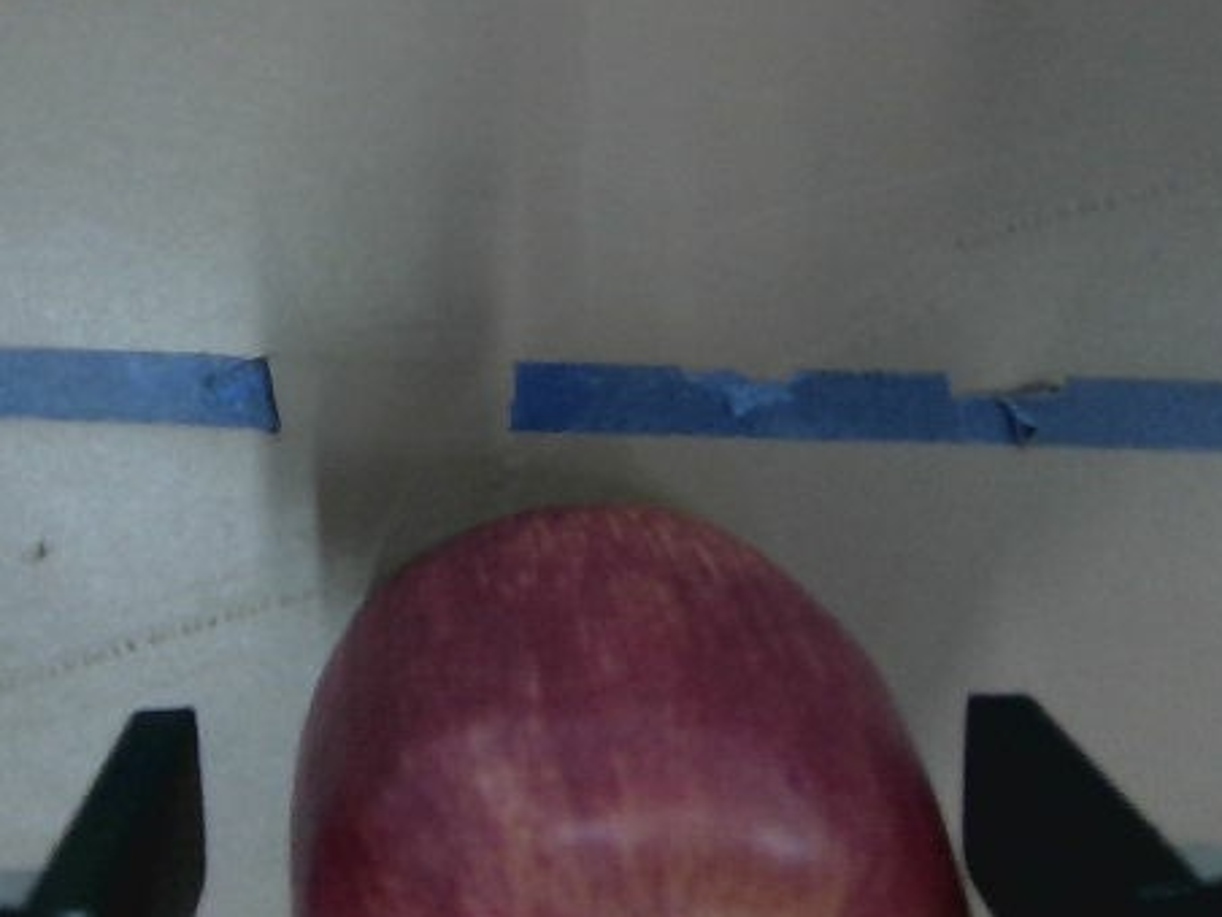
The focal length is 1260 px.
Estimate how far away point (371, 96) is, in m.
0.164
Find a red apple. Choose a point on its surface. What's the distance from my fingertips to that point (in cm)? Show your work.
Where the fingertips would meet: at (573, 728), depth ≈ 16.0 cm
Red apple: at (623, 737), depth ≈ 13.0 cm
Ahead = object depth - fingertip depth = 13.0 - 16.0 = -3.0 cm
Right of the fingertips ≈ 0.3 cm
Down from the fingertips ≈ -1.0 cm
Total distance = sqrt(ahead^2 + right^2 + down^2) = sqrt((-3.0)^2 + 0.3^2 + (-1.0)^2) = 3.2 cm
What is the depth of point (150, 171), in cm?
16.6
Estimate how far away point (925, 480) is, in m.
0.174
